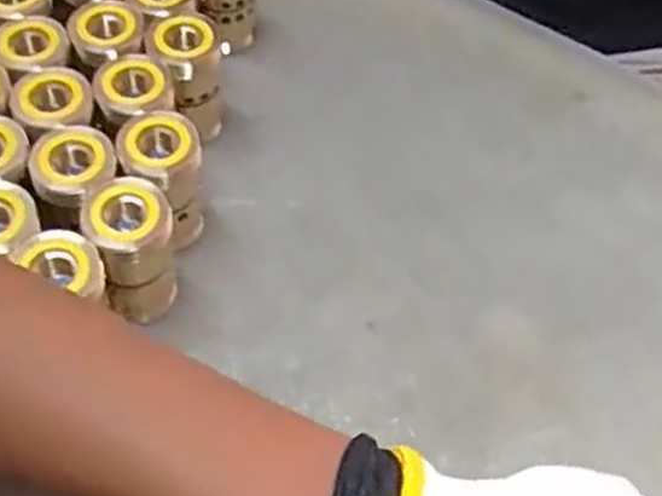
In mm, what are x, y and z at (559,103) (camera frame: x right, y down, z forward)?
(139, -89, 545)

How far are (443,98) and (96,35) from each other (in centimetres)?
21.2

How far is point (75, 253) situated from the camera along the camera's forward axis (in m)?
0.382

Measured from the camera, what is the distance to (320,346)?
1.459 ft

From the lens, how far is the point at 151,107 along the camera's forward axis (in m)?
0.433

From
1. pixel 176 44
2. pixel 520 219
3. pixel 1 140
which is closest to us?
pixel 1 140

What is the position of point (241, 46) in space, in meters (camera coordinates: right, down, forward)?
(-0.058, -0.130, 0.560)

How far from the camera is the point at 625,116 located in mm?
552

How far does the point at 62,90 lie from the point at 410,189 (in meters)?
0.202

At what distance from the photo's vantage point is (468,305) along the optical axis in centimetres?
47.1

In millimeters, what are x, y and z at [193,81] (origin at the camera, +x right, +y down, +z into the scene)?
(-74, -89, 465)

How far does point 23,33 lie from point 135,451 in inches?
10.85

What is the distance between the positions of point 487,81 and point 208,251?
20.4 cm

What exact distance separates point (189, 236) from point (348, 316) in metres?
0.093

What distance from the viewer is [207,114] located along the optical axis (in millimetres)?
494

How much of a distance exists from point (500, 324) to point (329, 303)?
89 mm

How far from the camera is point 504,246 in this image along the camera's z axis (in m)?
0.499

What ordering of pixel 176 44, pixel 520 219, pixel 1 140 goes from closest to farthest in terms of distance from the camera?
pixel 1 140, pixel 176 44, pixel 520 219

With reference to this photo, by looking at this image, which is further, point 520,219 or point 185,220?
point 520,219

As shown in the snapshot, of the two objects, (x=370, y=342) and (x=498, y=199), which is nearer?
(x=370, y=342)

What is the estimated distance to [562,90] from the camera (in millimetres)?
549

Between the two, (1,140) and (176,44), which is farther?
(176,44)

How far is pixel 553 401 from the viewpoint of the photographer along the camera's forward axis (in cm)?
44.8
